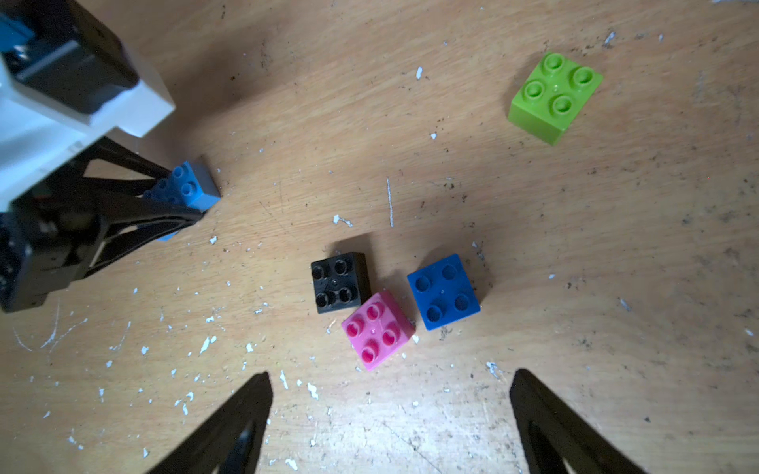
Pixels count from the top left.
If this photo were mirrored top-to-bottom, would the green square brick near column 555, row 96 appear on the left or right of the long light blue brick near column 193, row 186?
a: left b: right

b

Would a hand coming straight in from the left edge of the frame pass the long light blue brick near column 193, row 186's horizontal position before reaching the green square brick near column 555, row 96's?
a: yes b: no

a

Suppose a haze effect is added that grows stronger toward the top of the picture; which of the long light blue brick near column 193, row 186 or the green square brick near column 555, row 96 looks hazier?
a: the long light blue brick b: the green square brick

b

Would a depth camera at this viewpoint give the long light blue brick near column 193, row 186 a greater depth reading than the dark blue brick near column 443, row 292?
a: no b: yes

b

